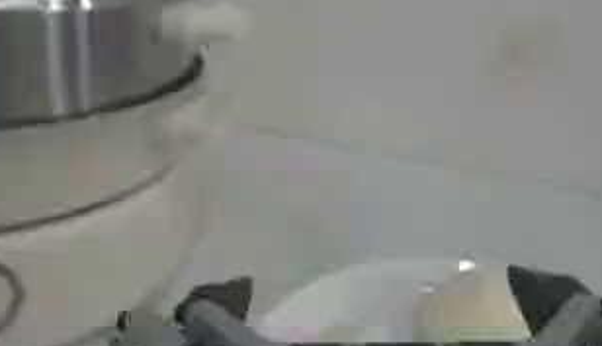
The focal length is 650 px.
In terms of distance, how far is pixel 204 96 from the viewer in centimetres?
41.7

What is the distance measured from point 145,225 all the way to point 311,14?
358 millimetres

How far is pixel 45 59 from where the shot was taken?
324 mm

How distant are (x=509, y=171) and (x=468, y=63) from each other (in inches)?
5.06

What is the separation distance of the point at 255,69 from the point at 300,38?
0.209 ft

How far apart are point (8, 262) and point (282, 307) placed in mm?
156

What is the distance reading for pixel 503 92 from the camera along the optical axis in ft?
2.174

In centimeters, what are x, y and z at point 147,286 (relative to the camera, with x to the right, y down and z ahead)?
(-9.7, 7.2, 43.0)

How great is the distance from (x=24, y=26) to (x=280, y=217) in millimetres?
312

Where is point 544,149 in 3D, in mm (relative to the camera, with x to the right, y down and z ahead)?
(261, -25, 673)

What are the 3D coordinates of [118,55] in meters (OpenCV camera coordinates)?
(-0.096, -0.063, 0.351)

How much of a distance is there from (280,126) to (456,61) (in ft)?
0.694

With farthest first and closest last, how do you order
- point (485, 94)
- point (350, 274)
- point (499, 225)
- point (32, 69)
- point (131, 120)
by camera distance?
point (485, 94) > point (499, 225) > point (350, 274) > point (131, 120) > point (32, 69)

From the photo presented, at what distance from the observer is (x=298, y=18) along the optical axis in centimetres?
69.0

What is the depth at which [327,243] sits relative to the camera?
548mm

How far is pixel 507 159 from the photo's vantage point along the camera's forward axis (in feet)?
2.260

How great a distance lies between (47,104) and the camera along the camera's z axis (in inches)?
13.07

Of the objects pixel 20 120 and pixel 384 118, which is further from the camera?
pixel 384 118

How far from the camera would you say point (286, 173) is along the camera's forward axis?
0.665 meters

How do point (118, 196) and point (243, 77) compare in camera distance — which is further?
point (243, 77)

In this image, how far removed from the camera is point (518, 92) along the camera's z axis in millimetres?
658

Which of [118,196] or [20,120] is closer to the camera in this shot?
[20,120]

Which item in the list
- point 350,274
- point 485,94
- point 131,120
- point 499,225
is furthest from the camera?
point 485,94
